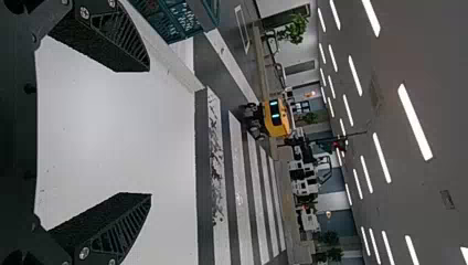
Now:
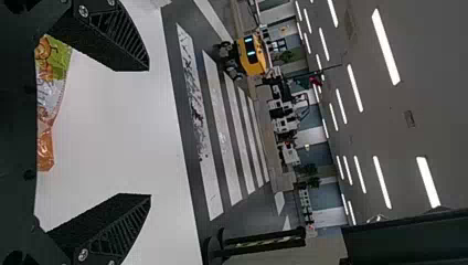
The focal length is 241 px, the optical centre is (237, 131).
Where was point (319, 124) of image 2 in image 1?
[342, 189]
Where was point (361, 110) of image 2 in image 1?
[389, 181]
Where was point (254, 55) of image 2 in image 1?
[278, 118]
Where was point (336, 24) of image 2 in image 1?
[360, 93]
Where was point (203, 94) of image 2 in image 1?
[225, 154]
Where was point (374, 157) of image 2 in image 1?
[407, 237]
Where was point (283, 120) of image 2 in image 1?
[303, 182]
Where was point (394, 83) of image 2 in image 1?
[426, 158]
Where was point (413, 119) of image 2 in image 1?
[451, 201]
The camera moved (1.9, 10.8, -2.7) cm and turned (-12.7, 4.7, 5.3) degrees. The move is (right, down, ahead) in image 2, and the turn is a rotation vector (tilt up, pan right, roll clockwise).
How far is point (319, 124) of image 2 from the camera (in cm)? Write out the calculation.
Match in image 1: (342, 189)
Lens distortion: small
Corrected for the turn = (342, 189) rotated by (12.7, -4.7, -5.3) degrees = (319, 125)
Parallax in y = 125 − 124 = 1 px, too small to triangulate
Estimated depth ≈ 1525.4 cm
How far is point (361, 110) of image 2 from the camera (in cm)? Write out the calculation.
Match in image 1: (389, 181)
Lens distortion: small
Corrected for the turn = (389, 181) rotated by (12.7, -4.7, -5.3) degrees = (362, 113)
Parallax in y = 113 − 110 = 3 px, too small to triangulate
Estimated depth ≈ 612.4 cm
